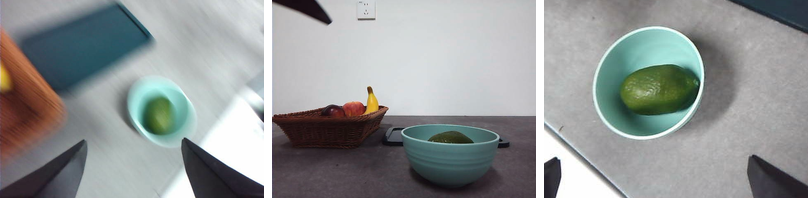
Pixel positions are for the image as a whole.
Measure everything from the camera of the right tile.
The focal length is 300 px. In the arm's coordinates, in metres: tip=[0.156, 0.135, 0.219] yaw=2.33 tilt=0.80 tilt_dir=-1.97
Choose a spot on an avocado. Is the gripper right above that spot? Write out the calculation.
Avocado: pixel (658, 89)
Spot straight below the gripper: (729, 188)
Gap right in the picture ≈ -0.054 m
Gap up in the picture ≈ 0.091 m
Picture right, in the arm's axes = (cos(yaw), sin(yaw)) = (cos(2.33), sin(2.33)) = (-0.688, 0.725)
Picture up, in the arm's axes = (-sin(yaw), cos(yaw)) = (-0.725, -0.688)
Move = gap right · picture right + gap up · picture up = -0.054 · (-0.688, 0.725) + 0.091 · (-0.725, -0.688) = (-0.029, -0.102) m
Target = tip + move = (0.156, 0.135) + (-0.029, -0.102) = (0.127, 0.033) m
Length of the move = √((-0.029)² + (-0.102)²) = 0.106 m
Lined up (within 0.02 m)? 0.106 ≥ 0.02, so no
